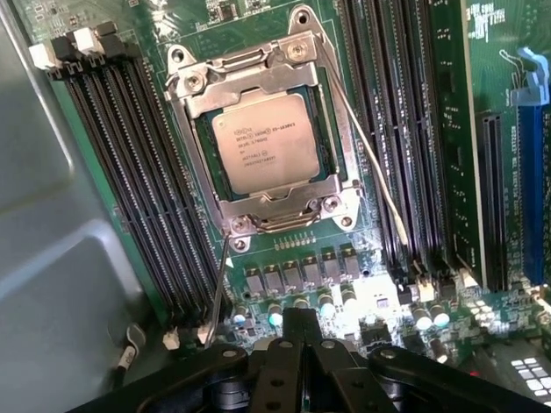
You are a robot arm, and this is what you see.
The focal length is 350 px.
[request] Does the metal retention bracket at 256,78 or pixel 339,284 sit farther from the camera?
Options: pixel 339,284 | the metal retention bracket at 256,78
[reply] pixel 339,284
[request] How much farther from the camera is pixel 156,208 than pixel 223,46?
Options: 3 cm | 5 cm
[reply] 3 cm
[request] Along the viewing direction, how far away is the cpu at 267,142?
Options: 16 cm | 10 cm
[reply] 16 cm
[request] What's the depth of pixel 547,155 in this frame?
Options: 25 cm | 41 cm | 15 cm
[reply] 15 cm
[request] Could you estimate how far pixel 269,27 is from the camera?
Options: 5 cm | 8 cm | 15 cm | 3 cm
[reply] 15 cm
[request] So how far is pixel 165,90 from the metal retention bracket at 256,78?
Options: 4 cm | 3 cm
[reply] 4 cm
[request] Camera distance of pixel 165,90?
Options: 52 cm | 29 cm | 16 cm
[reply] 16 cm
